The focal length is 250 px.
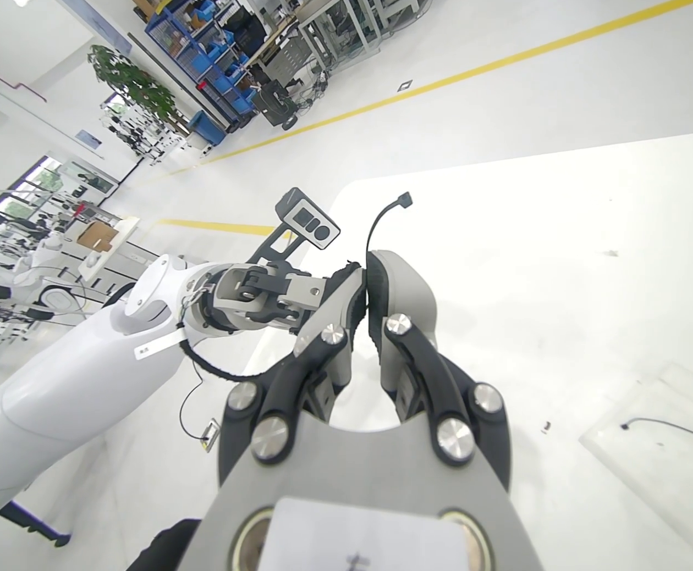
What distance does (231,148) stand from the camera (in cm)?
428.3

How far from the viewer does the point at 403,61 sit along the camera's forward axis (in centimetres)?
232.9

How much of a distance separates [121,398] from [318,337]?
290mm

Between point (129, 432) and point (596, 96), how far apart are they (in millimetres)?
3610

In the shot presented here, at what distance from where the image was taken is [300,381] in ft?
0.249

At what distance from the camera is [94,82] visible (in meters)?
4.435

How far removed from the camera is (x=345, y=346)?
85mm

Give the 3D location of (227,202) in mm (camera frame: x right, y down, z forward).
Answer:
(-1503, -1081, 3190)

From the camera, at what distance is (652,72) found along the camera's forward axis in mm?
943

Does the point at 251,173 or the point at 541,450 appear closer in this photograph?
the point at 541,450

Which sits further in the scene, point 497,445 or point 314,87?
point 314,87

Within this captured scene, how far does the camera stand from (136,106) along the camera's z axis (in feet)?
15.415

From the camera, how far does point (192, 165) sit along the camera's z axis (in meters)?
5.027

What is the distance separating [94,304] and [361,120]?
3.254 m

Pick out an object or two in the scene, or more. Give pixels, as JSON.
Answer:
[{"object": "thin black zip tie", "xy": [377, 223]}]

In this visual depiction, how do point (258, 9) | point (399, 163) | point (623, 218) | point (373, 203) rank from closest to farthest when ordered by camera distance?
point (623, 218)
point (373, 203)
point (399, 163)
point (258, 9)

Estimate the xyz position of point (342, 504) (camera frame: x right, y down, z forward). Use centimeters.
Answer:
(0.0, 4.3, 5.3)

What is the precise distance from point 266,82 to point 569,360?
4.427 meters
